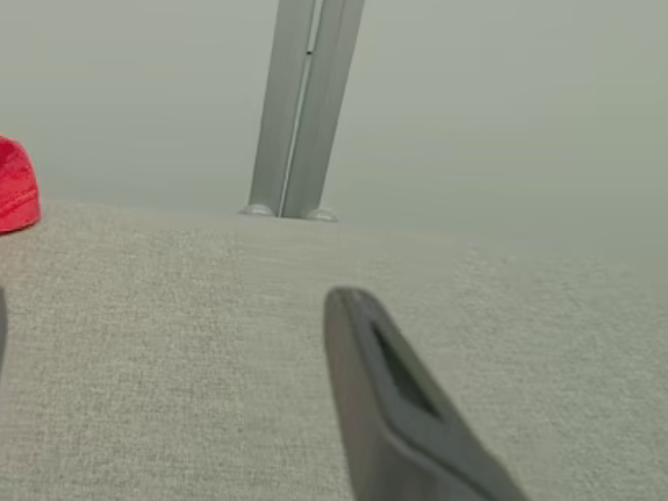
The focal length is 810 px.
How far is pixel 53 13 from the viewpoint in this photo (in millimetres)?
700

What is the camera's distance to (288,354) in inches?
13.78

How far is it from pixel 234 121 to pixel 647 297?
1.388 feet

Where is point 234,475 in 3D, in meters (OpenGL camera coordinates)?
(-0.034, -0.079, -0.278)

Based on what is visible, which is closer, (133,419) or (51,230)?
(133,419)

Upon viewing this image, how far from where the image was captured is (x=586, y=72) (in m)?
0.818

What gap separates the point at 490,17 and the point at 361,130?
0.487 feet

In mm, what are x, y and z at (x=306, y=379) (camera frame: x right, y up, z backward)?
(-11, -53, -335)

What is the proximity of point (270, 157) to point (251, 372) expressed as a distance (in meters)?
0.494

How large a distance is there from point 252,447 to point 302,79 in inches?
21.07

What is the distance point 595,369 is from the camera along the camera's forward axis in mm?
390

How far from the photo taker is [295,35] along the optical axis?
753 mm

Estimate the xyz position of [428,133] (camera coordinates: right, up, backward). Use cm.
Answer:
(8.7, 11.3, -82.0)

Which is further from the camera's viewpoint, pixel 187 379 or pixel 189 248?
pixel 189 248

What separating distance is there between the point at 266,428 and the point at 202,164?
523 millimetres

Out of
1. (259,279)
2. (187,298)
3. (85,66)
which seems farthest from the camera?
(85,66)

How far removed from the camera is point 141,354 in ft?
1.077

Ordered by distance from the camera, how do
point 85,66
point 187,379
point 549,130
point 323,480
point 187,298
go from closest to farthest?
point 323,480 < point 187,379 < point 187,298 < point 85,66 < point 549,130

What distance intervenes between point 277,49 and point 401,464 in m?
0.708

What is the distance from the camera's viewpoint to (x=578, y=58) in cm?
81.0

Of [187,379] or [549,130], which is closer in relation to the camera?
[187,379]

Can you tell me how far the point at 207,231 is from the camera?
456mm

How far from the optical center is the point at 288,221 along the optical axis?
1.589 ft
